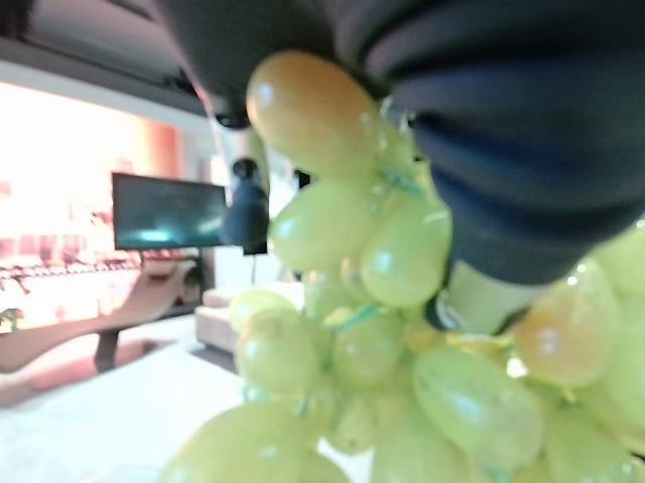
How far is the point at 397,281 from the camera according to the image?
90 mm

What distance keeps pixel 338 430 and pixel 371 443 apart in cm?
1.1

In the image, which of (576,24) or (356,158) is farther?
(356,158)

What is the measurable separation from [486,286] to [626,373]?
0.181ft

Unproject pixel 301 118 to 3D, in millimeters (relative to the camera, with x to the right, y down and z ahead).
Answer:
(-7, -35, 78)

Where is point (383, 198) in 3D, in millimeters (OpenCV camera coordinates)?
(16, -19, 96)

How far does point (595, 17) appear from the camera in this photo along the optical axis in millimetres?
32

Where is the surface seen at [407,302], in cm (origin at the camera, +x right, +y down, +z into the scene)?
(2.3, 1.3, 9.4)

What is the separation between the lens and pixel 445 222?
86mm

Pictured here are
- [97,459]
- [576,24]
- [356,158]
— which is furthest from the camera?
[97,459]

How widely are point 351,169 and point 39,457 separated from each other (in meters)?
1.937

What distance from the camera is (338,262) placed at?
0.104m

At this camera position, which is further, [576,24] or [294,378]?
[294,378]

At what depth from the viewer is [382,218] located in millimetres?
95

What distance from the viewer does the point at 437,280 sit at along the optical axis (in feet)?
0.294

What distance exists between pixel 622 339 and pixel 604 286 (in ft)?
0.053

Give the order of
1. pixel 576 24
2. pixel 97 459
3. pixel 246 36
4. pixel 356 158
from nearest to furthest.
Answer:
1. pixel 576 24
2. pixel 246 36
3. pixel 356 158
4. pixel 97 459

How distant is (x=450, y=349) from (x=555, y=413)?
41 mm

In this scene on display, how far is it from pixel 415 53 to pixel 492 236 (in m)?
0.036

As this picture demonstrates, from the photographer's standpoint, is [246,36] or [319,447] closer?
[246,36]

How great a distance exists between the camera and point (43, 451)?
4.362ft

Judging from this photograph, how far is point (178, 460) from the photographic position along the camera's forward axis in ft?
0.289

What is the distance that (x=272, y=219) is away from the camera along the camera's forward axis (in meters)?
0.126
